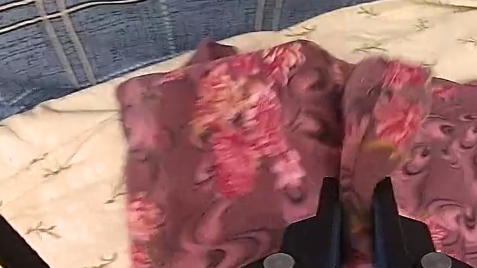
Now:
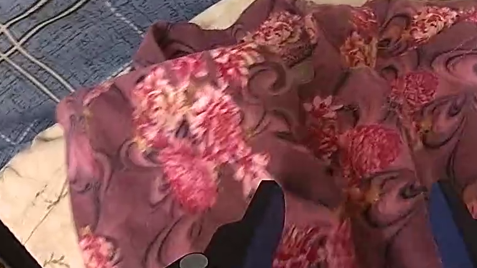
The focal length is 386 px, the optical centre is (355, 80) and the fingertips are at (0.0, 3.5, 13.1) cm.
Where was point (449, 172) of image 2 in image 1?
[420, 193]
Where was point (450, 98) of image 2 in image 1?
[423, 144]
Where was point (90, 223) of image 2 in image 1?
[146, 189]
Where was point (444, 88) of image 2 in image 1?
[419, 137]
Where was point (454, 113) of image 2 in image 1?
[425, 154]
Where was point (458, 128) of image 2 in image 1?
[427, 165]
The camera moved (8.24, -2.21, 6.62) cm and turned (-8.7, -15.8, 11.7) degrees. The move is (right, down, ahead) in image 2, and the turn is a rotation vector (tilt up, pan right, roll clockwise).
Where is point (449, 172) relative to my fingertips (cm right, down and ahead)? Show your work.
Same point in image 1: (420, 193)
Lens distortion: small
With the camera's turn undone = (420, 193) rotated by (8.7, 15.8, -11.7) degrees = (551, 112)
Shift in x = 551 − 449 = 102 px
Pixels from centre = 551 − 355 = 196 px
Depth = (focal length × move right − pixels from centre × move ahead) ÷ shift = (386 × 8.24 − 196 × 6.62) ÷ 102 = (3180.64 − 1297.52) ÷ 102 = 1883.12 ÷ 102 = 18.5 cm
Right of the camera ≈ 4.7 cm
Down from the camera ≈ 4.6 cm
From the fingertips = (right, down, depth) − fingertips = (4.7, 4.6, 18.5) − (0.0, 3.5, 13.1) = (4.7, 1.1, 5.4) cm
Is that point where the fingertips would close? no
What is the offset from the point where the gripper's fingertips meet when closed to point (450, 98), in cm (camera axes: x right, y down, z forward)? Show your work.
Same point in image 1: (423, 144)
Lens distortion: small
With the camera's turn undone = (423, 144) rotated by (8.7, 15.8, -11.7) degrees = (546, 60)
Shift in x = 546 − 450 = 96 px
Pixels from centre = 546 − 355 = 191 px
Depth = (focal length × move right − pixels from centre × move ahead) ÷ shift = (386 × 8.24 − 191 × 6.62) ÷ 96 = (3180.64 − 1264.42) ÷ 96 = 1916.22 ÷ 96 = 20.0 cm
Right of the camera = (x − centre x) × depth ÷ focal length = (450 − 355) × 20.0 ÷ 386 = 4.9 cm
Down from the camera = (y − centre y) × depth ÷ focal length = (98 − 80) × 20.0 ÷ 386 = 0.9 cm
From the fingertips = (right, down, depth) − fingertips = (4.9, 0.9, 20.0) − (0.0, 3.5, 13.1) = (4.9, -2.6, 6.9) cm
Is that point where the fingertips would close? no
